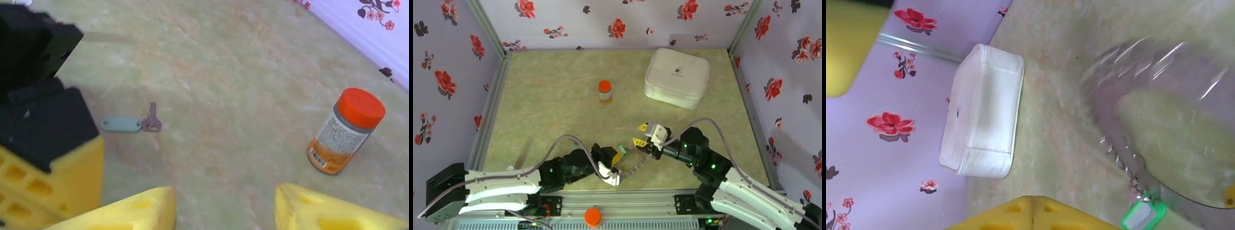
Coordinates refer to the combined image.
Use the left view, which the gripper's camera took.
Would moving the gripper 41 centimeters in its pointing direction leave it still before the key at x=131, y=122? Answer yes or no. no
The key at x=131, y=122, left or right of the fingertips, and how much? Should be 11.2 centimeters left.
